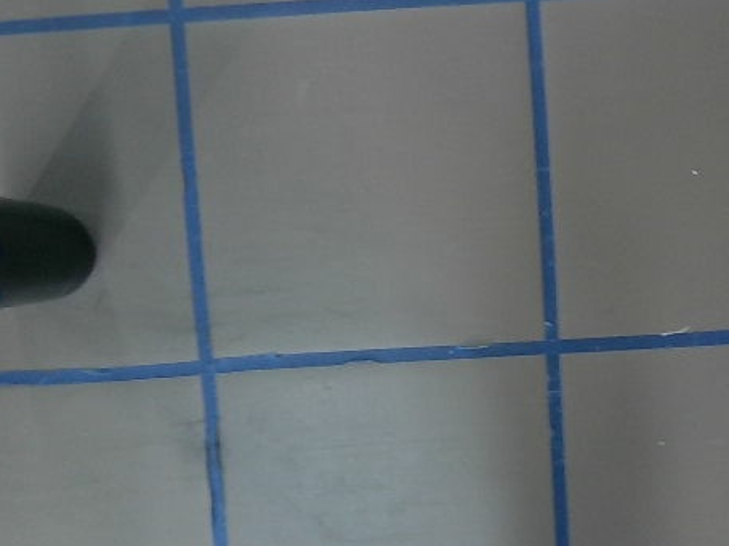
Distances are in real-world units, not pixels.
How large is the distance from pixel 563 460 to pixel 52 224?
36.5cm

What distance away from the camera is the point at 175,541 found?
1.725 feet

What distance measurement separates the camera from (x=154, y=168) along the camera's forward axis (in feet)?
1.70

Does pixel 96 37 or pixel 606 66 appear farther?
pixel 96 37

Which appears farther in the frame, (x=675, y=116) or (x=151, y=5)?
(x=151, y=5)

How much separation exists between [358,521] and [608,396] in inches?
7.62

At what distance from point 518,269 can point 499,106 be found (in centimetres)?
11.0

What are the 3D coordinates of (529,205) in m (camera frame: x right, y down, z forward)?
(0.111, -0.045, 0.493)

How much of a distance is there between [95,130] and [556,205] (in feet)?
1.03

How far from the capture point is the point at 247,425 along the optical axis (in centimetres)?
51.8

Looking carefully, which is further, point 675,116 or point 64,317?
point 64,317

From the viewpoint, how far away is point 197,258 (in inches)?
20.36

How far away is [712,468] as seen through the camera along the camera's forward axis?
486 mm

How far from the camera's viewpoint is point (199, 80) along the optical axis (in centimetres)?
51.2

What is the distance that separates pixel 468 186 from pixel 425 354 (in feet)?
0.39

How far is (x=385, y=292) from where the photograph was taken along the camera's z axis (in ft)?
1.66

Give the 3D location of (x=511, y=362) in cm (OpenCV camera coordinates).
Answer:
(10.1, 6.1, 49.8)

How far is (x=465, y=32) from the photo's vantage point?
0.49 metres

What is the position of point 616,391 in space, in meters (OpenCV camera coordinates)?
(0.172, 0.081, 0.491)

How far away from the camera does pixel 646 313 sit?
1.600ft

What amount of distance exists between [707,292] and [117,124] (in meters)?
0.41
